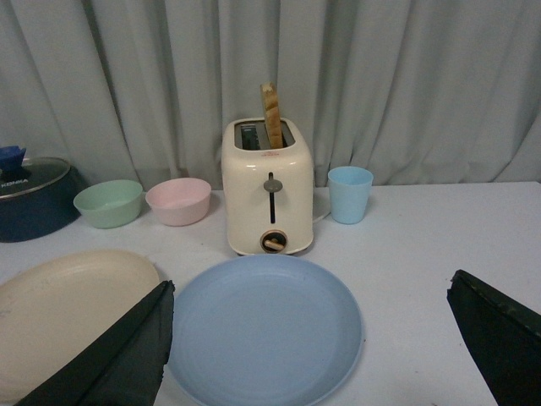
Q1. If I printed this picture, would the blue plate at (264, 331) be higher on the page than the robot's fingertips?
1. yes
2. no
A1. 2.

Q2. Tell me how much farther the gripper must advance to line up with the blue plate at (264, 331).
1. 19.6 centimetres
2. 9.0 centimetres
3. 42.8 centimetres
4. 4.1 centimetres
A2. 1.

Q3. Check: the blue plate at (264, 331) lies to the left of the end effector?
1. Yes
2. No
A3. 1.

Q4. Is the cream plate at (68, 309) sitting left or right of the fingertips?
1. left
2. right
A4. 1.

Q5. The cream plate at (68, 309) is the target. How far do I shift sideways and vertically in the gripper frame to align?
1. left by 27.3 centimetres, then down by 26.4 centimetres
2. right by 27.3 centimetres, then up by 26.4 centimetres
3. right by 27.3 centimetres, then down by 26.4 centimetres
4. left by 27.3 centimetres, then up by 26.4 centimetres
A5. 1.

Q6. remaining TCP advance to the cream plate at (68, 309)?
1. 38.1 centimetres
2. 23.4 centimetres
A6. 2.

